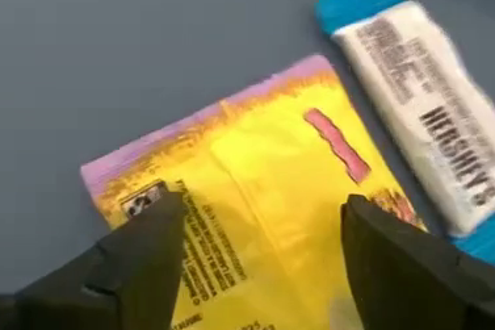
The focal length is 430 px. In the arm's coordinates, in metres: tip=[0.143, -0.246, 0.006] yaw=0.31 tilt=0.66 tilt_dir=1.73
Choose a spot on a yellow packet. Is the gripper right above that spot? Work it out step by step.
Yellow packet: pixel (263, 172)
Going straight down, the gripper lands at: (266, 213)
Gap right in the image: about -0.001 m
Gap up in the image: about 0.011 m
Image right, in the arm's axes = (cos(yaw), sin(yaw)) = (cos(0.31), sin(0.31)) = (0.952, 0.305)
Image up, in the arm's axes = (-sin(yaw), cos(yaw)) = (-0.305, 0.952)
Move = gap right * image right + gap up * image up = -0.001 * (0.952, 0.305) + 0.011 * (-0.305, 0.952) = (-0.004, 0.010) m
New position = tip + move = (0.143, -0.246) + (-0.004, 0.010) = (0.139, -0.236) m
Length of the move = sqrt((-0.004)^2 + 0.010^2) = 0.011 m
Lined up (within 0.02 m)? 0.011 < 0.02, so yes
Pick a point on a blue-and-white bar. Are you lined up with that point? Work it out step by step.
Blue-and-white bar: pixel (435, 147)
Going straight down, the gripper lands at: (266, 213)
Gap right in the image: about 0.048 m
Gap up in the image: about 0.019 m
Image right, in the arm's axes = (cos(yaw), sin(yaw)) = (cos(0.31), sin(0.31)) = (0.952, 0.305)
Image up, in the arm's axes = (-sin(yaw), cos(yaw)) = (-0.305, 0.952)
Move = gap right * image right + gap up * image up = 0.048 * (0.952, 0.305) + 0.019 * (-0.305, 0.952) = (0.040, 0.033) m
New position = tip + move = (0.143, -0.246) + (0.040, 0.033) = (0.183, -0.213) m
Length of the move = sqrt(0.040^2 + 0.033^2) = 0.052 m
Lined up (within 0.02 m)? 0.052 >= 0.02, so no
